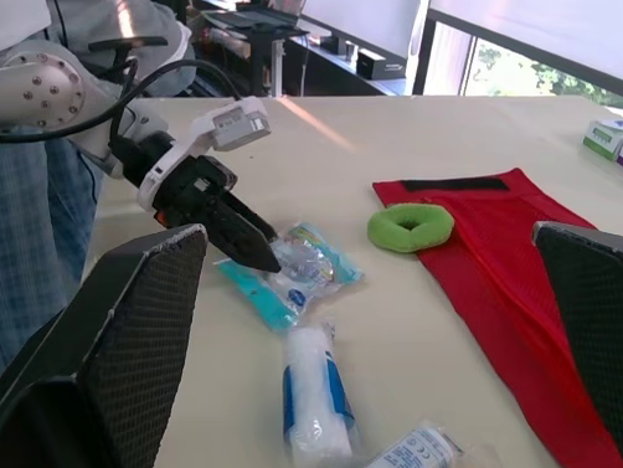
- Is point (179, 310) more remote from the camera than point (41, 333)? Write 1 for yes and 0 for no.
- 1
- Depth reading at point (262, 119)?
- 0.375 m
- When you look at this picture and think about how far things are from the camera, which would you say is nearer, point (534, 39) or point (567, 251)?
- Point (567, 251)
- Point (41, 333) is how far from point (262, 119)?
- 0.328 m
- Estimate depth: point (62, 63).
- 0.351 m
